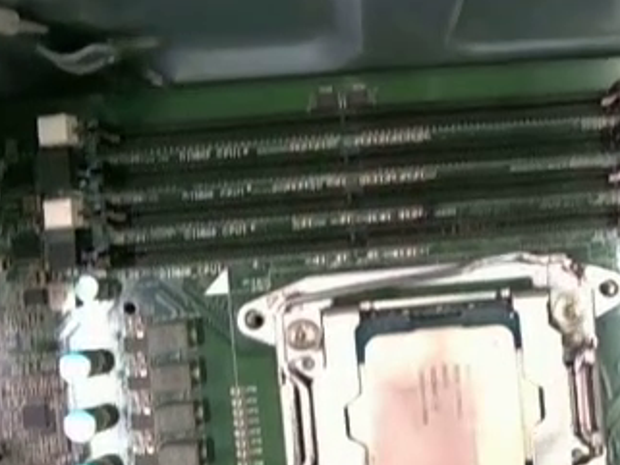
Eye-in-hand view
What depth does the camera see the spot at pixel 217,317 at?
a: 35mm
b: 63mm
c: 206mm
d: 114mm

c

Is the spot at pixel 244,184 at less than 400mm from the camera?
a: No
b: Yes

b

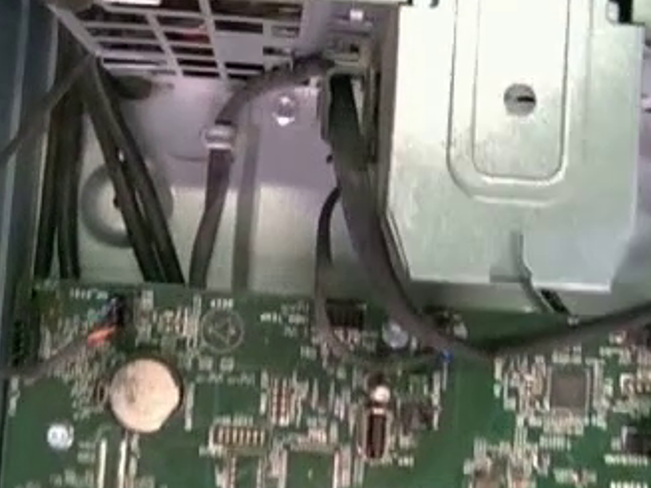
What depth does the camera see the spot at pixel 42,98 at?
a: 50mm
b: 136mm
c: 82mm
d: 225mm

d

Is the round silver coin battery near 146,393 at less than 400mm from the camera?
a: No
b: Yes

b

